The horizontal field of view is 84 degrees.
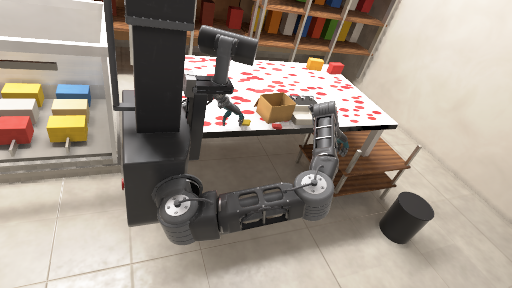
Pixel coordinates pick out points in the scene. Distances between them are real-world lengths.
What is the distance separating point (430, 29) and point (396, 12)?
57.8 centimetres

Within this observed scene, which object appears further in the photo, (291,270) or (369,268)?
(369,268)

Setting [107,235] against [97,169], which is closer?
[107,235]

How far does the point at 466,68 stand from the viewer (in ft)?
9.725

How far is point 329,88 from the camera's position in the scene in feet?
7.518

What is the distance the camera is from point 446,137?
319.1 centimetres

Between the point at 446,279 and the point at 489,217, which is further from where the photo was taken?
the point at 489,217

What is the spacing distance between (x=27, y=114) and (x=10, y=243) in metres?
0.904

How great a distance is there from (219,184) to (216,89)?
1.594m

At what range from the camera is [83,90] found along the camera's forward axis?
7.560 ft

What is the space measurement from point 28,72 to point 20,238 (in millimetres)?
1285

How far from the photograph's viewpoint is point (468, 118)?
2974mm

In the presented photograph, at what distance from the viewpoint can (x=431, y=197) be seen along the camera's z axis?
2.735 metres

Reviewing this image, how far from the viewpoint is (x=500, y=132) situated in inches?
107.27

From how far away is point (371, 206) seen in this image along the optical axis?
2.455 metres

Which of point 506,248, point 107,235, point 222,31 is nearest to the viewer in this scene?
point 222,31

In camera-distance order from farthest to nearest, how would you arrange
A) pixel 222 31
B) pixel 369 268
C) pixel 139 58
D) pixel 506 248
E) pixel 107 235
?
pixel 506 248 > pixel 369 268 > pixel 107 235 > pixel 222 31 > pixel 139 58

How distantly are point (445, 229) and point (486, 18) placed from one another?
2.064 meters

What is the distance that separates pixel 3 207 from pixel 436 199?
11.130 feet

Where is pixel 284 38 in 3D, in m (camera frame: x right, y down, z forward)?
(0.362, -1.342, 3.651)

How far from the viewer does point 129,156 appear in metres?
0.663

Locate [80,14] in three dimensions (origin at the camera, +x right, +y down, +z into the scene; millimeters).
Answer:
(-1261, -931, 2064)

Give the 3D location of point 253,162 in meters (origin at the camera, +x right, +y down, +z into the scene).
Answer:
(-0.022, 0.165, 2.558)
